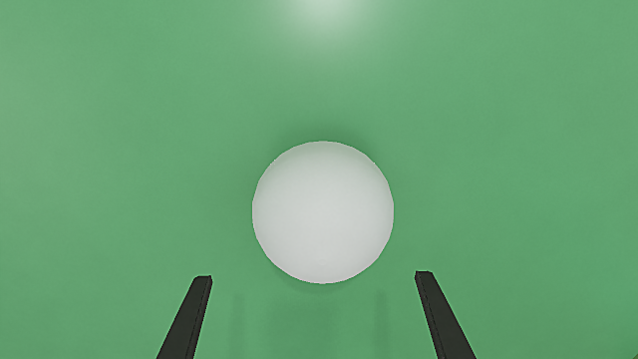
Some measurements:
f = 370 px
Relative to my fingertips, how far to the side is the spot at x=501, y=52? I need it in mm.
87 mm right, roughly.
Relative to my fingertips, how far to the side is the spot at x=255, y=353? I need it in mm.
48 mm left, roughly.
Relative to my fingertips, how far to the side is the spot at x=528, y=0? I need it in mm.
93 mm right, roughly.
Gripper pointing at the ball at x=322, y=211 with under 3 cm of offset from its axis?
Yep.
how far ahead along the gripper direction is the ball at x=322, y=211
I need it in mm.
Around 17 mm to go.
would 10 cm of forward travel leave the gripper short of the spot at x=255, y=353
Nope.
